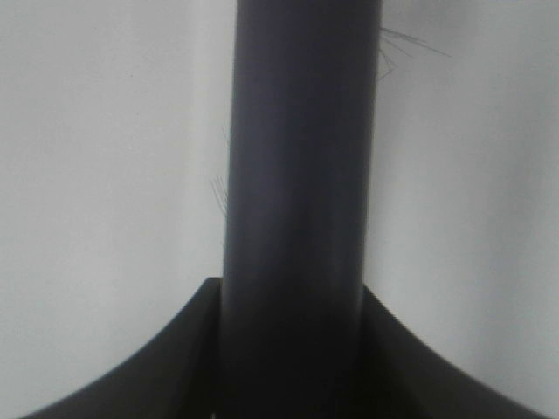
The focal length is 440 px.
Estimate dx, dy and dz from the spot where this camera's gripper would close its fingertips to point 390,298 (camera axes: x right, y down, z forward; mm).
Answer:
(65, 29, 136)

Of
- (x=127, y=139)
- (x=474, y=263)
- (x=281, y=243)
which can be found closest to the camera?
(x=281, y=243)

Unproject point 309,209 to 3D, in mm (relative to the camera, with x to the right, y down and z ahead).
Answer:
(6, 3, 89)

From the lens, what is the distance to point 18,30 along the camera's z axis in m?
0.213

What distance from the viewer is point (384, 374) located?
74mm

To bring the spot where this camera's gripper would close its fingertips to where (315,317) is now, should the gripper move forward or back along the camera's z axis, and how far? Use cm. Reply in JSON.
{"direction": "back", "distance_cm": 3.3}

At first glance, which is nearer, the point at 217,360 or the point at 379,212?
the point at 217,360

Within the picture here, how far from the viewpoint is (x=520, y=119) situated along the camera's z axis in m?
0.236

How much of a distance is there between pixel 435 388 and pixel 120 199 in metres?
0.200

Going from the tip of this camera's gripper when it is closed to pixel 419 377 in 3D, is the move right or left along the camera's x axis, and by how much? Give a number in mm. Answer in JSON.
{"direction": "right", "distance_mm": 23}

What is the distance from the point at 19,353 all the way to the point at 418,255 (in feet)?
0.769

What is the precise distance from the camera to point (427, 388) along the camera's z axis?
6.9 centimetres

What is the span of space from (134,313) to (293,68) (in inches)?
8.04

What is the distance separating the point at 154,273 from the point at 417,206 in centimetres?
15.1

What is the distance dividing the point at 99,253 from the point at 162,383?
0.622ft

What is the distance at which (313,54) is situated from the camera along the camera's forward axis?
9.0 cm

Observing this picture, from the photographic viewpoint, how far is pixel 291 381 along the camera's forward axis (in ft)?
0.282

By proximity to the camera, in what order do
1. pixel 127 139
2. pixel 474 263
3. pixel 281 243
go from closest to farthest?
pixel 281 243 → pixel 127 139 → pixel 474 263

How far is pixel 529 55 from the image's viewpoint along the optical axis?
0.229 metres

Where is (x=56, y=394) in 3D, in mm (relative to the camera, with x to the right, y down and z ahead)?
(-131, 117, 259)

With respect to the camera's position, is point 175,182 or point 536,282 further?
point 536,282

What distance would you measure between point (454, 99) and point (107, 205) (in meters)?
0.192

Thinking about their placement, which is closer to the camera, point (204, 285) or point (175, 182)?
point (204, 285)

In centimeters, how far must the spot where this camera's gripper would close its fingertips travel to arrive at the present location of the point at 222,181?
12.4

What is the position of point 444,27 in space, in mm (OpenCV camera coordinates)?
(83, -85, 224)

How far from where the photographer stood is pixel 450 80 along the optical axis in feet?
0.753

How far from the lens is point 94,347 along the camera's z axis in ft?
0.831
